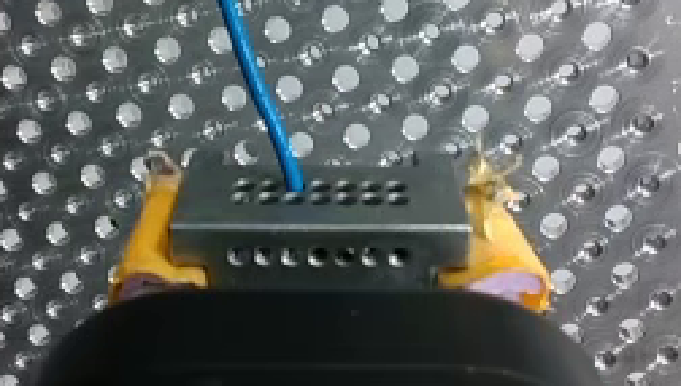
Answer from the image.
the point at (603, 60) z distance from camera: 0.257 m
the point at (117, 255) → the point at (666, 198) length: 0.195 m
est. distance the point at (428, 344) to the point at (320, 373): 0.012 m
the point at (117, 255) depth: 0.306 m
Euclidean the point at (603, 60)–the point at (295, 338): 0.202 m
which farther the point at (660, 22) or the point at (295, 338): the point at (660, 22)
